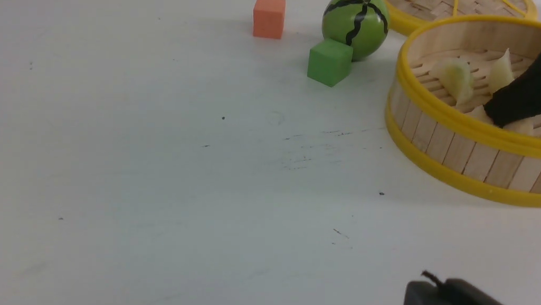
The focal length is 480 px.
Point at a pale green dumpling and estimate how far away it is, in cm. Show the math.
Position in the image: (451, 70)
Opposite edges: (442, 60), (473, 96)
Apparent size = √((473 - 442)² + (96 - 60)²) = 48 px
Real size ≈ 4.8 cm
Depth = focal length · real size / apparent size = 480 · 4.8 / 48 = 48.0 cm
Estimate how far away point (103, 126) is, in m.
0.472
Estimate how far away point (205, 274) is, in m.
0.348
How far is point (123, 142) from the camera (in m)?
0.454
